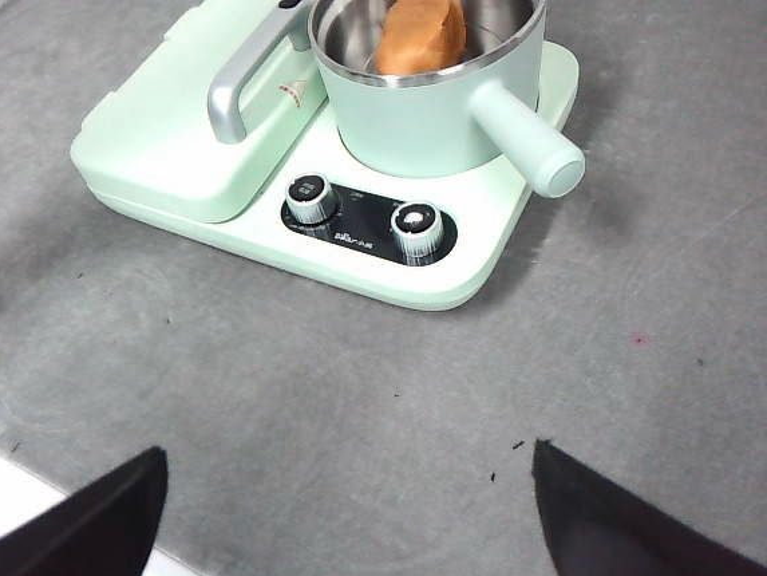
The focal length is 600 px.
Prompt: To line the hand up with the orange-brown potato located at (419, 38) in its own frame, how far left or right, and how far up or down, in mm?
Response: It's 45mm right and 100mm up in the gripper's frame.

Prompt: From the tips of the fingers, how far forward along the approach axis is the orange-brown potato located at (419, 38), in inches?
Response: 13.0in.

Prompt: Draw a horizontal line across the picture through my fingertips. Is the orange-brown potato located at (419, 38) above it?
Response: Yes.

